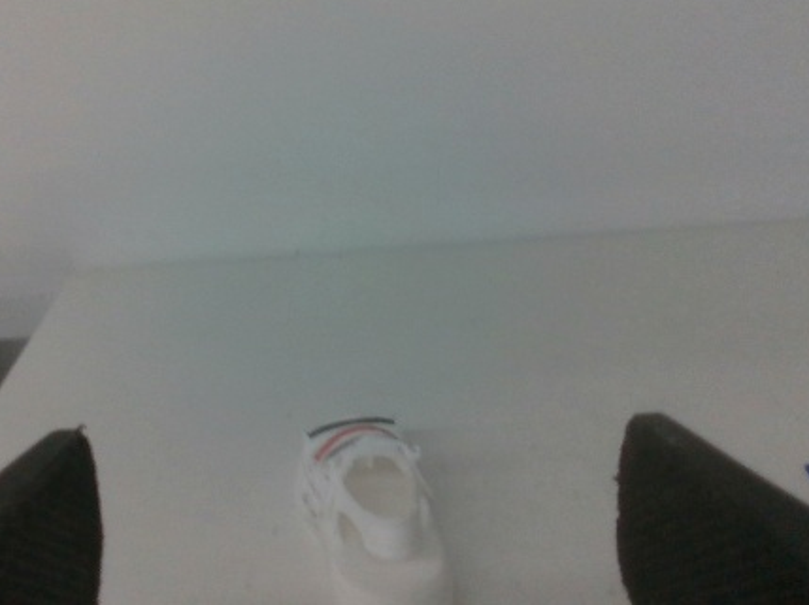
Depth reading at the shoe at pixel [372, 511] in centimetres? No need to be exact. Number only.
34
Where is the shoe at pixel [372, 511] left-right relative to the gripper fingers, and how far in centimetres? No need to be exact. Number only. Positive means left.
-1
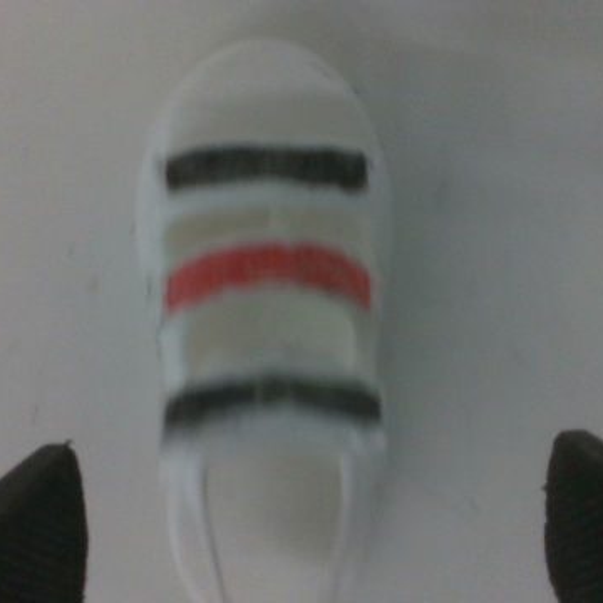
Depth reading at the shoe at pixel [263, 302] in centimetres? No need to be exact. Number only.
15
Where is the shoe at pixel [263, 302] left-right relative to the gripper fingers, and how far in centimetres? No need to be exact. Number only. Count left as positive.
1
